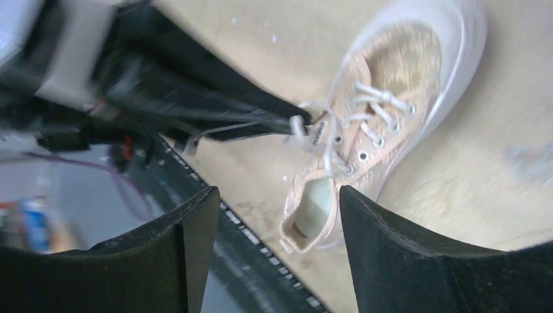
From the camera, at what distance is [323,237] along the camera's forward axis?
24.0cm

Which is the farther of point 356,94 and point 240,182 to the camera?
point 240,182

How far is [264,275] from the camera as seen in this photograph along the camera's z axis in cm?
38.5

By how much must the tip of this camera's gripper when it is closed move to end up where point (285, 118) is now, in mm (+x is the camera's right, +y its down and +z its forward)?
(4, -44, 43)

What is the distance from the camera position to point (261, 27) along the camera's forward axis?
338 mm

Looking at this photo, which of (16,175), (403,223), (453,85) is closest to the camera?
(403,223)

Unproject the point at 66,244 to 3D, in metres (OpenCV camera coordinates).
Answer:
(-0.589, 0.227, 0.766)

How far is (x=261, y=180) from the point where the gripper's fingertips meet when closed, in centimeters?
22.2

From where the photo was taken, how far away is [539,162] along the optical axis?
209 mm

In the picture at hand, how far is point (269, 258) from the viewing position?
14.85 inches

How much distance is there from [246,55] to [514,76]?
0.272 m

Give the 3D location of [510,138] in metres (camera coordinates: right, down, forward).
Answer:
(0.177, -0.017, 0.217)

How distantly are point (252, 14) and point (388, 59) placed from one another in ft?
0.635

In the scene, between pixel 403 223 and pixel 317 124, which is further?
pixel 317 124

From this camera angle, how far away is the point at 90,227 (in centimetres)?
71.3

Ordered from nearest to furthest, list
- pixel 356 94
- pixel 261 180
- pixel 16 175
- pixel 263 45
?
pixel 356 94, pixel 263 45, pixel 261 180, pixel 16 175

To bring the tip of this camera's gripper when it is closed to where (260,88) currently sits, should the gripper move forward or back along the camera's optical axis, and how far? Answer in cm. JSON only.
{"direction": "forward", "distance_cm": 3.8}

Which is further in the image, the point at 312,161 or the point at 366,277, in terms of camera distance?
the point at 312,161

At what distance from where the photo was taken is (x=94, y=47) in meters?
0.139

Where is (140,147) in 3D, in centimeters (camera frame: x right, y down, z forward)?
(-25.8, -2.4, 51.4)

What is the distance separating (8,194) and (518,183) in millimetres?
1224

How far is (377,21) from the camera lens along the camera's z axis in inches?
8.59

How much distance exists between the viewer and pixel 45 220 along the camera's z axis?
952 millimetres

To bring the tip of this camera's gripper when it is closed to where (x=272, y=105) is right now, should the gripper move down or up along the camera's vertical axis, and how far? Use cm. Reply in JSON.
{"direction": "up", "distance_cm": 5.2}

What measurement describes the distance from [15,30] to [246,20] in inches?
11.10

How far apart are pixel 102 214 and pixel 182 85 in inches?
25.21

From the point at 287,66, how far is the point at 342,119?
0.125m
